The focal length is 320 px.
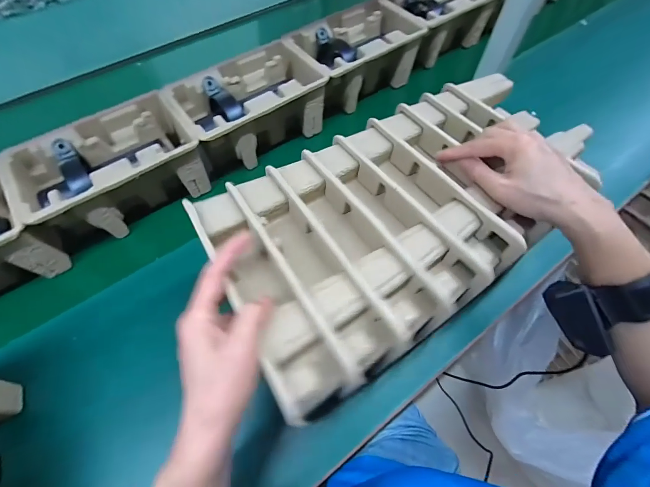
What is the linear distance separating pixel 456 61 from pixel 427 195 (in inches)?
20.67

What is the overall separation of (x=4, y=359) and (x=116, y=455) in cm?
17.4

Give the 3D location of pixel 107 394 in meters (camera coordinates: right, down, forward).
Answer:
(-0.286, 0.198, 0.420)

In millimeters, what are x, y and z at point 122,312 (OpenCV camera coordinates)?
(-289, 99, 457)

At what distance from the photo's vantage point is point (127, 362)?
17.46 inches

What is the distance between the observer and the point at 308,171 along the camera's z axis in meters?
0.339

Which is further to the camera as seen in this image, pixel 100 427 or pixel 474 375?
pixel 474 375

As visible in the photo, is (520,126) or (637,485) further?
(520,126)

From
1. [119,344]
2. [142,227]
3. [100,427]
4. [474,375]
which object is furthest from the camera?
[474,375]

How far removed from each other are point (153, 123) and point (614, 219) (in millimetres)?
553

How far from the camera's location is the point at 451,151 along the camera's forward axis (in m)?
0.351

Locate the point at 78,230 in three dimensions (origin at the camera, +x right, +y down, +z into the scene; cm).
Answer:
(-35.8, -1.8, 46.4)

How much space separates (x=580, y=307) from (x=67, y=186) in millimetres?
585

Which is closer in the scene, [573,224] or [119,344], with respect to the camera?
[573,224]

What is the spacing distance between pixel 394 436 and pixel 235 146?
1.731 feet

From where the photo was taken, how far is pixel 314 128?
56.9 cm

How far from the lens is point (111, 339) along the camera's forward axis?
44.2 centimetres

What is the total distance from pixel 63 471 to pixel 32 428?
0.062 m

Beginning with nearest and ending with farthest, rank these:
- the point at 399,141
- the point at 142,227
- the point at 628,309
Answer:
the point at 628,309, the point at 399,141, the point at 142,227

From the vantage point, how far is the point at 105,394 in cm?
41.9

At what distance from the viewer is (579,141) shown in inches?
15.50

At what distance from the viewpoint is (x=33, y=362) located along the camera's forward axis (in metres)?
0.389

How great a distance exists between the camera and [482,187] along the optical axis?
328mm
